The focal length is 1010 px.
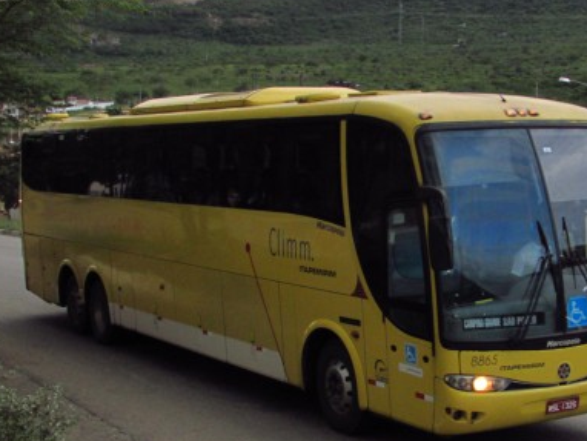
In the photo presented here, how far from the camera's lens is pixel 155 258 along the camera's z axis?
13214 mm

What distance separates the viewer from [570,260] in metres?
8.48

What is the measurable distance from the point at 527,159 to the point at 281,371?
3545mm

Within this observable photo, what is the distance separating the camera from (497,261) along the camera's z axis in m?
8.27

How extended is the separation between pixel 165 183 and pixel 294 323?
3.46m

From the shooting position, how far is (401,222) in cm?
863

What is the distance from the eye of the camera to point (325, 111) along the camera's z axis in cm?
983

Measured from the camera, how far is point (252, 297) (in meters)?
11.0

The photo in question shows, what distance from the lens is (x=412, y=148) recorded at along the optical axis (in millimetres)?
8532

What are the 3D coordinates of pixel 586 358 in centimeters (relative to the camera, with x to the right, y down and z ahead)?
(252, 119, 858)

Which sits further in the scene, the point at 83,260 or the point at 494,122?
the point at 83,260

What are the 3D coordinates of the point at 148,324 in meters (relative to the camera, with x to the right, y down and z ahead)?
(-1.93, 1.39, 13.61)

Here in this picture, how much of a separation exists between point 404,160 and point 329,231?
1.27 metres

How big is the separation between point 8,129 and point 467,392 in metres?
11.0

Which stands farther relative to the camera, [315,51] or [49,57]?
[315,51]

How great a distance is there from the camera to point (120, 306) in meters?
14.5

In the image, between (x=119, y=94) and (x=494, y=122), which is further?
(x=119, y=94)

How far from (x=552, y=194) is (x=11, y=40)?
357 inches

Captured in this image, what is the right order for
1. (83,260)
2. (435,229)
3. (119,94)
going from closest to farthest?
(435,229)
(83,260)
(119,94)

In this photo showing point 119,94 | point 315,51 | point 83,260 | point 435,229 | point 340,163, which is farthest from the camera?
point 315,51

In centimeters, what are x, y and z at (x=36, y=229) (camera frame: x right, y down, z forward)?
(-437, 16, 1747)

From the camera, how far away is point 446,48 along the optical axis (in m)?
74.4

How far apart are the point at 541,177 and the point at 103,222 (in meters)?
7.84
